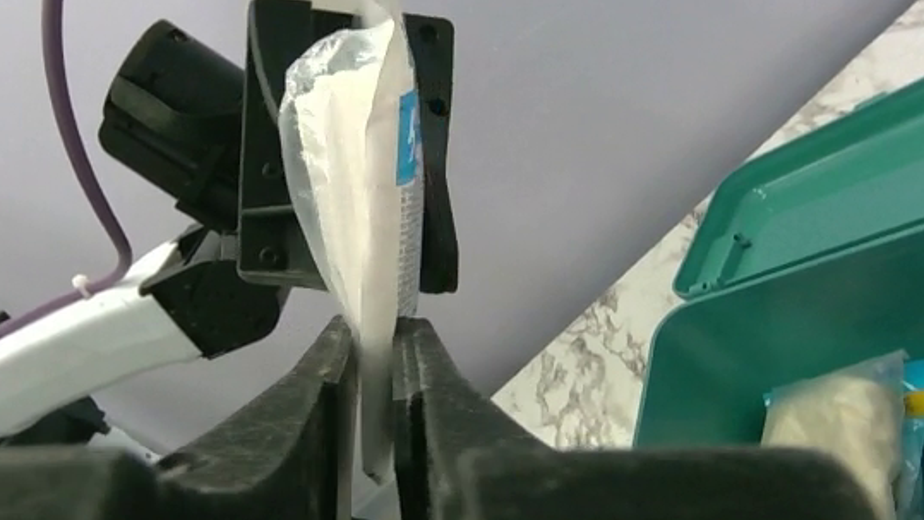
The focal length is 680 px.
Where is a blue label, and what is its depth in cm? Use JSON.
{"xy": [408, 103], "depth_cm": 12.9}
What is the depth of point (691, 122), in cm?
66.3
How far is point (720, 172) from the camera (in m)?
0.68
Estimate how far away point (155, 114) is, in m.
0.31
